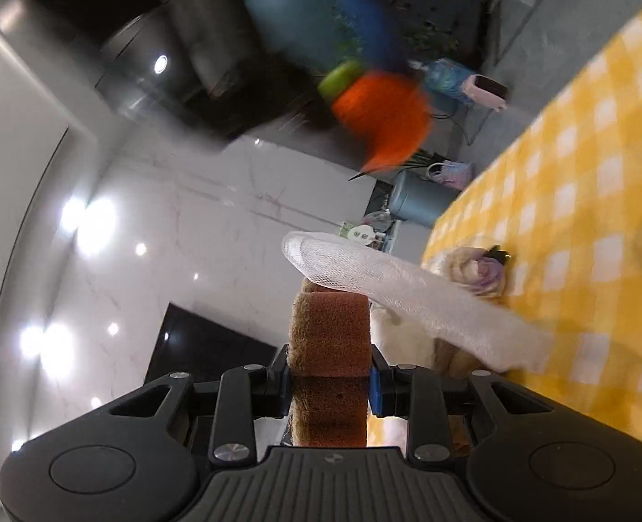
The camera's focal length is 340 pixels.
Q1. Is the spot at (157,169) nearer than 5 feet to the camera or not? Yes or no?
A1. No

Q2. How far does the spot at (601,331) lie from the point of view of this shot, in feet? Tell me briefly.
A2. 0.4 feet.

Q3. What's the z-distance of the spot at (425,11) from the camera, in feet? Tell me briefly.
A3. Roughly 6.6 feet.

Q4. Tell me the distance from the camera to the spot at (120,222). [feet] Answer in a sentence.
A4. The spot at (120,222) sits about 6.6 feet away.

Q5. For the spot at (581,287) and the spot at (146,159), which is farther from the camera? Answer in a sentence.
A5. The spot at (146,159) is the more distant one.

